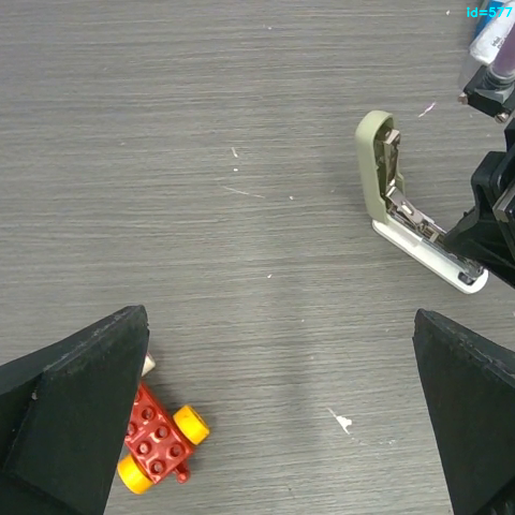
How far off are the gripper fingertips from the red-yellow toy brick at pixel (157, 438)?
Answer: 0.210 m
